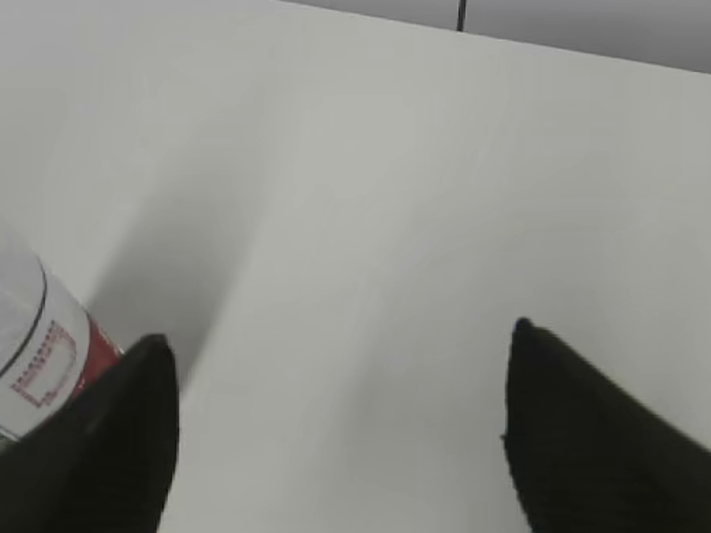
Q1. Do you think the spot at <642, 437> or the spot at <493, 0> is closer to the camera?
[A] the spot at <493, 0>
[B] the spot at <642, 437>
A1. B

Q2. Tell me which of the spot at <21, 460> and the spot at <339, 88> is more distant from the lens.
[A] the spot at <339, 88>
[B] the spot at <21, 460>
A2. A

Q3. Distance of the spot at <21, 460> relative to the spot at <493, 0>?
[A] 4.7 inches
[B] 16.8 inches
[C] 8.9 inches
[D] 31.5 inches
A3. B

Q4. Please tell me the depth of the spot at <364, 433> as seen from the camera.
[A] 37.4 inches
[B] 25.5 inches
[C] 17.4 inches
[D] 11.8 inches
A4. D

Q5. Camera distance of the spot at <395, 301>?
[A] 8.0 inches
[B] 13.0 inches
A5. B

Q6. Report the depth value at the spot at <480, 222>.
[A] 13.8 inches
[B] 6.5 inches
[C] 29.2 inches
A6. A

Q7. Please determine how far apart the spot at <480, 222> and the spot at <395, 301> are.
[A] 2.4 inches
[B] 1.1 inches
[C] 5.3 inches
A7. A

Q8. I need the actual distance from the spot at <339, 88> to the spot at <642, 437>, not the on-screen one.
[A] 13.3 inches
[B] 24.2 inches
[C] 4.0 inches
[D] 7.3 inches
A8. A

